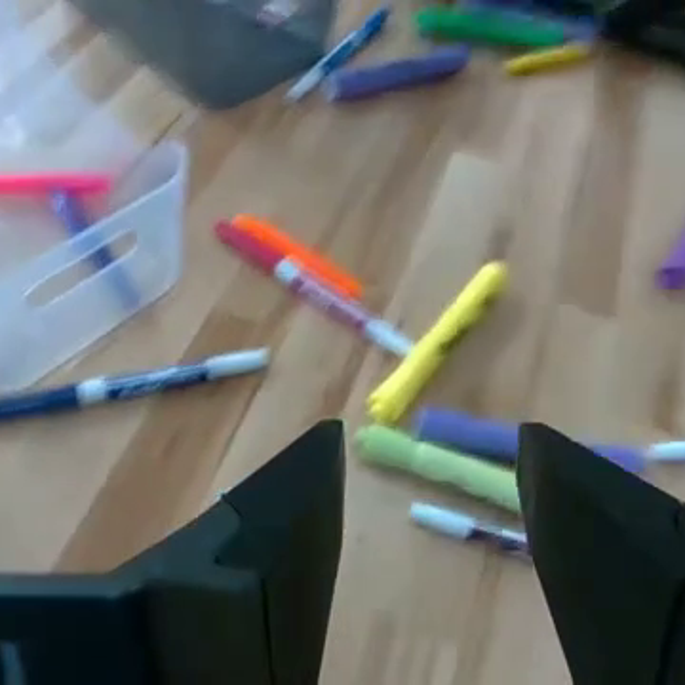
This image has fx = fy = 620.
the pink marker at (x=248, y=246) left or right of hand: Left
remaining end effector advance to the pink marker at (x=248, y=246): 10.0 in
the green highlighter at (x=391, y=448) ahead of fingertips along the approach axis: 6.6 in
lateral gap from the gripper to the green highlighter at (x=391, y=448): 0.3 in to the left
